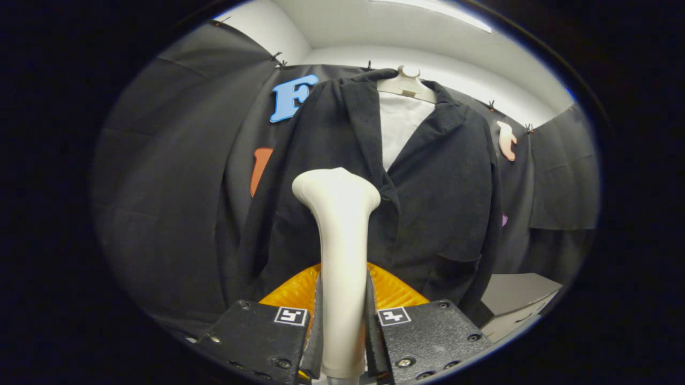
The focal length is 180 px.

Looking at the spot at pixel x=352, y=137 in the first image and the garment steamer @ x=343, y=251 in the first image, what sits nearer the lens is the garment steamer @ x=343, y=251 in the first image.
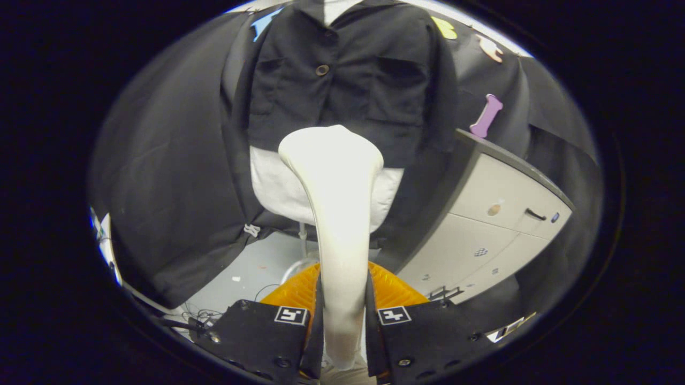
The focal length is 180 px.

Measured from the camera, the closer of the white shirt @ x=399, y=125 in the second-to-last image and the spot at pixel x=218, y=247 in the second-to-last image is the white shirt @ x=399, y=125 in the second-to-last image.
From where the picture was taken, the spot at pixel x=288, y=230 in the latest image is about 141.5 cm away.
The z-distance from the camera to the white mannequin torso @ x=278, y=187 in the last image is 36.8 cm.
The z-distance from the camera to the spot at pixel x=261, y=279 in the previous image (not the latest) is 25.3 cm.
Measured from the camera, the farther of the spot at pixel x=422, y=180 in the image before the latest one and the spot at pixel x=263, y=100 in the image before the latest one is the spot at pixel x=263, y=100 in the image before the latest one.
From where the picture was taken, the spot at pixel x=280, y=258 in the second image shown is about 124.2 cm away.
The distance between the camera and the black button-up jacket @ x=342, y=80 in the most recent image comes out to 23.9 cm.
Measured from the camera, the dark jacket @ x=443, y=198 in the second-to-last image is 23.6 cm away.
